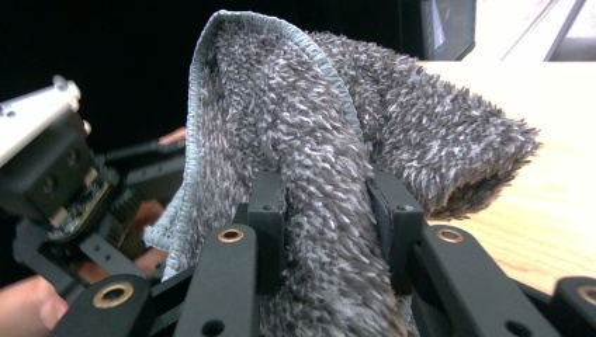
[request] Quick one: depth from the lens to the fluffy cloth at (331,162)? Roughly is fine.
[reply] 87 mm
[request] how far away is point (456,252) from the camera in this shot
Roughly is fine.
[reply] 64 mm
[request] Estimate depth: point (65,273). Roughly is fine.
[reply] 148 mm
